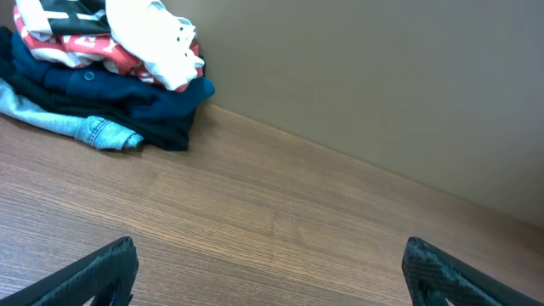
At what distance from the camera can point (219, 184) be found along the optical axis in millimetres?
386

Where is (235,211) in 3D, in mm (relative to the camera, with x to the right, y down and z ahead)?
(-48, 74, 355)

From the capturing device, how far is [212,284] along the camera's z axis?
0.854 ft

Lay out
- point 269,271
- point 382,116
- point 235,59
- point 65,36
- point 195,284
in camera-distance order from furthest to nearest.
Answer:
point 382,116 → point 235,59 → point 65,36 → point 269,271 → point 195,284

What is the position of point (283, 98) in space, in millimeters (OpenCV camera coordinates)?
(22, -119, 592)

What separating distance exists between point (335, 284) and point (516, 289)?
38.3 centimetres

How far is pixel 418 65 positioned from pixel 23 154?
2.101ft

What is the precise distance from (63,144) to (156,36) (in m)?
0.181

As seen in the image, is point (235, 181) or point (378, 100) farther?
point (378, 100)

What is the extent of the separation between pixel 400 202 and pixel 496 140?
292 millimetres

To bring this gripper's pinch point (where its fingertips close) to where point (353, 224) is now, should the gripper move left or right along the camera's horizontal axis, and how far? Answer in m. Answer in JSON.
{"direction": "right", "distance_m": 0.127}

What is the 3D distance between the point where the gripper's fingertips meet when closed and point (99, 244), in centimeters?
22.6

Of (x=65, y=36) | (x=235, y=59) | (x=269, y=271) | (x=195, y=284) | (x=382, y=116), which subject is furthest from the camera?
(x=382, y=116)

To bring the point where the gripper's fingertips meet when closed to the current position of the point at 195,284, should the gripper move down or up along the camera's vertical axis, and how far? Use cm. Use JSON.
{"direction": "down", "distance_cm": 8.7}

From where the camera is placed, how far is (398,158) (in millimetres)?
663

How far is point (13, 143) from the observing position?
11.97 inches

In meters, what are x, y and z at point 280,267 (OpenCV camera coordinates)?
(0.009, 0.128, 0.309)

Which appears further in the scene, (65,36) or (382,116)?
(382,116)

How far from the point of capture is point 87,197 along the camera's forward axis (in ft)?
0.935

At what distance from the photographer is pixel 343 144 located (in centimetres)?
64.7

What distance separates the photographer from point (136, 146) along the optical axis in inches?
15.03

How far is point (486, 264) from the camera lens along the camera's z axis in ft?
1.620

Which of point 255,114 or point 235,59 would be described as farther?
point 255,114

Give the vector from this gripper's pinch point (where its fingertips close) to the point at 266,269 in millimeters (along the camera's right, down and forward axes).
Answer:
(-6, 92, 204)

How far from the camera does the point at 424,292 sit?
0.084 meters

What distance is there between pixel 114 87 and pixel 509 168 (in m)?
0.854

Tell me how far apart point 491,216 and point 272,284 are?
2.298 ft
